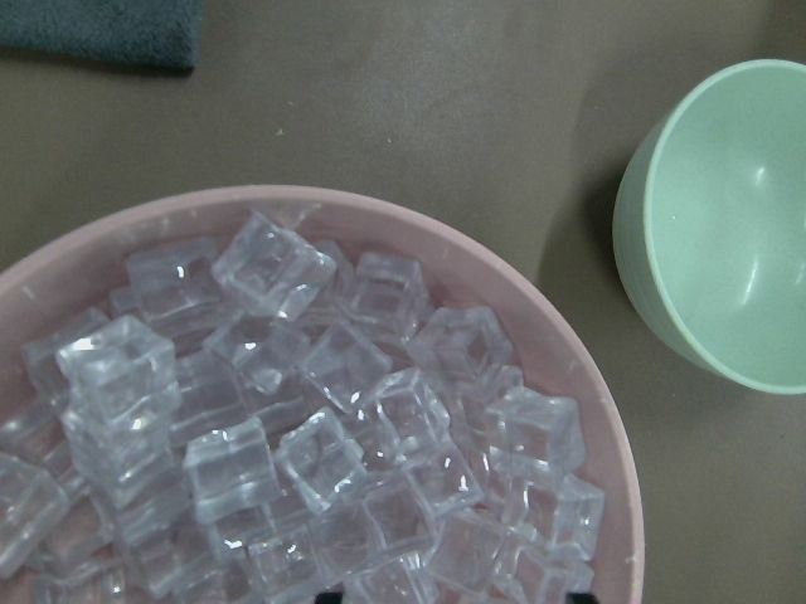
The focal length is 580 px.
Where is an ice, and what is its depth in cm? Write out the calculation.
Pixel: (270, 269)
Opposite edges: (233, 242), (310, 301)
Span in pixels = √((310 - 233)² + (301 - 242)²) = 97 px
True span ≈ 2.8 cm
Distance = focal length · true span / span in pixels = 580 · 2.8 / 97 = 16.7 cm
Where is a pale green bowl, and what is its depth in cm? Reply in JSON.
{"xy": [709, 220], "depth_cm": 28.4}
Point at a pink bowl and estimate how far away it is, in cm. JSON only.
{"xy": [71, 276], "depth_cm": 14.9}
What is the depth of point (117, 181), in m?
0.226
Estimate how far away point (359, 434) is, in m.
0.192
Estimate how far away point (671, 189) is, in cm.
27.8
